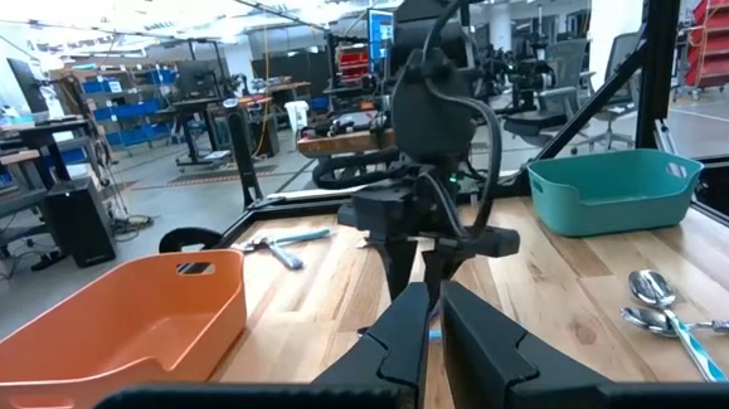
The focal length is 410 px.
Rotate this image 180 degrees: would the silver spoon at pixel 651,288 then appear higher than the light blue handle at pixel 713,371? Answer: no
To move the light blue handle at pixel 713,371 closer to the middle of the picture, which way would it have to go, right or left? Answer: left
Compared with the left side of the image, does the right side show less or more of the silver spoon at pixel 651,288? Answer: more
